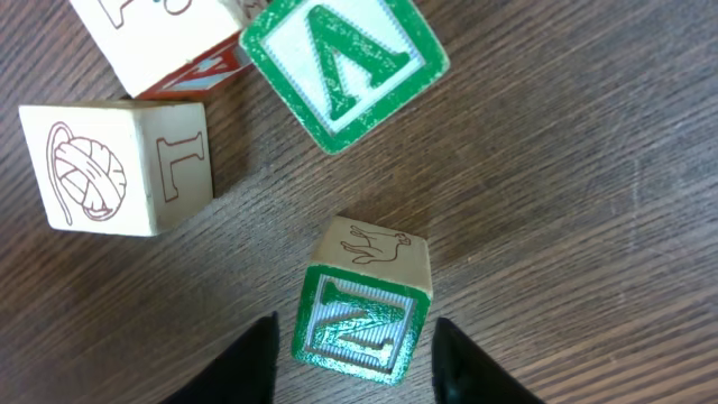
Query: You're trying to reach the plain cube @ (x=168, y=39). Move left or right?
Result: left
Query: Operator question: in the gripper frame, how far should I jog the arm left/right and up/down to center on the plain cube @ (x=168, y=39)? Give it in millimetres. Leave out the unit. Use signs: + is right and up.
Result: (-36, 70)
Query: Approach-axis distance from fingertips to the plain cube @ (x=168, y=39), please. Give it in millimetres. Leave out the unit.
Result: 5
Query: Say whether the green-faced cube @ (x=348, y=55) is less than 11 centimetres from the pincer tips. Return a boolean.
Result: true
